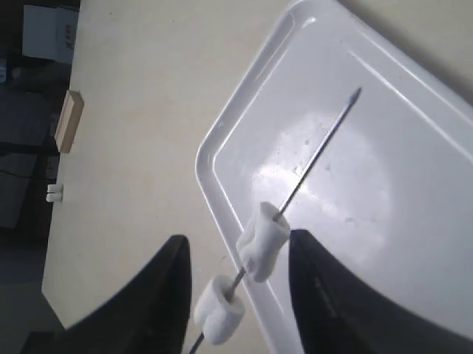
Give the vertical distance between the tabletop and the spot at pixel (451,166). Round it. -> Relative to the tabletop, the height of the spot at pixel (451,166) is 0 cm.
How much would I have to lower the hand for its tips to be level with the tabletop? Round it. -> To bring its tips level with the tabletop, the hand must descend 12 cm.
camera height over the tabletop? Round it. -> The lens's height over the tabletop is 20 cm.
